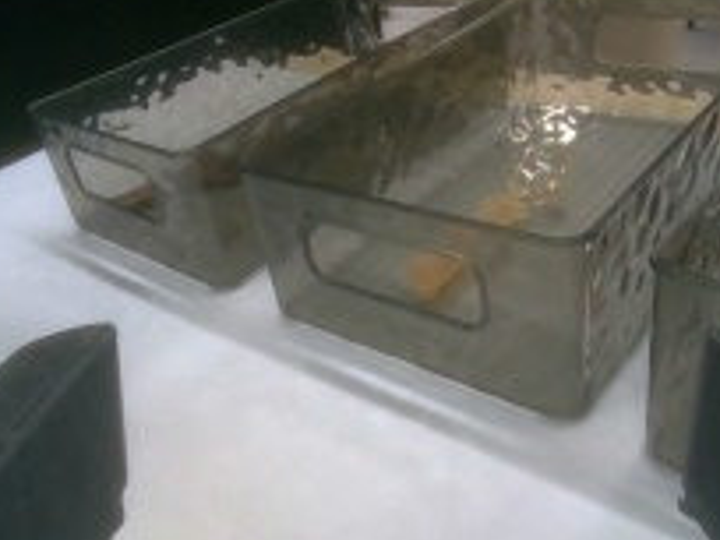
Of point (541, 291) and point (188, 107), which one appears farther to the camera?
point (188, 107)

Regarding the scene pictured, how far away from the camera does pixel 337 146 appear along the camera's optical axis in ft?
1.184

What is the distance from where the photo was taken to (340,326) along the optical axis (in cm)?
32.6

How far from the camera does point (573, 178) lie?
419 millimetres

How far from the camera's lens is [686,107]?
1.487ft

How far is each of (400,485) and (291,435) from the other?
5.0 centimetres

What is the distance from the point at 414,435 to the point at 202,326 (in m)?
0.128

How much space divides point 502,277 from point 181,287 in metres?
0.196

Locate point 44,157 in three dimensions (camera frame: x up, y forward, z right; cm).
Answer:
(8.5, 57.4, -23.8)

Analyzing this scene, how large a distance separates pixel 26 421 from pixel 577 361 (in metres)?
0.213

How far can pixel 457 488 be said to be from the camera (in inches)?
10.03

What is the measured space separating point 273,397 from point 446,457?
0.079 meters

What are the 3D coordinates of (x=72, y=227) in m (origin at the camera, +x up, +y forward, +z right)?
(0.026, 0.470, -0.178)

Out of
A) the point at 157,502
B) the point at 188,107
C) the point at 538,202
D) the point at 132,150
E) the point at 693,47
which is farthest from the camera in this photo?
the point at 188,107

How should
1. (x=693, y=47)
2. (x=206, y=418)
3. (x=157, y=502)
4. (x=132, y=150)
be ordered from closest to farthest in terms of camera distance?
(x=157, y=502), (x=206, y=418), (x=132, y=150), (x=693, y=47)

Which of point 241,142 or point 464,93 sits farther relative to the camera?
point 464,93

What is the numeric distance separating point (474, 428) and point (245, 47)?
0.349 m

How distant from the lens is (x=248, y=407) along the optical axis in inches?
12.00

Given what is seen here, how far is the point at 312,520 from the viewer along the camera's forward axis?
252 millimetres

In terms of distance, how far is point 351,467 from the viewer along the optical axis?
27.0cm

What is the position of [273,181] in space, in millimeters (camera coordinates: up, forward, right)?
(34, 299, -34)

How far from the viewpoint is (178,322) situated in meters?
0.363

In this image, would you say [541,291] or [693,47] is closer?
[541,291]
